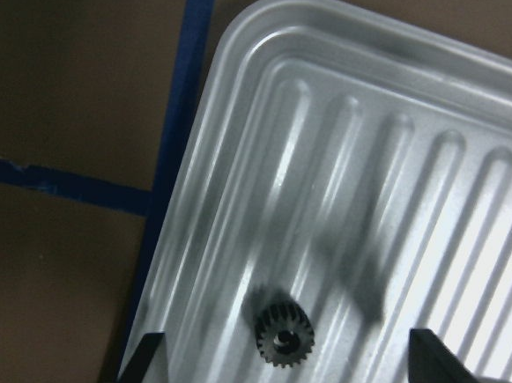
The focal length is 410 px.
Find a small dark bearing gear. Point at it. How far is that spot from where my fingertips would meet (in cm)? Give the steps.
Where the fingertips would meet: at (284, 342), depth: about 16.0 cm
Small dark bearing gear: at (283, 327), depth: about 14.8 cm
Ahead = object depth - fingertip depth = 14.8 - 16.0 = -1.2 cm
Right of the fingertips: about -0.1 cm
Down from the fingertips: about -1.0 cm
Straight-line distance = sqrt(ahead^2 + right^2 + down^2) = sqrt((-1.2)^2 + (-0.1)^2 + (-1.0)^2) = 1.6 cm
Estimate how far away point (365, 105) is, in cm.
14.8
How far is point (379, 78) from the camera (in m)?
0.146
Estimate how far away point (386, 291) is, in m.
0.159
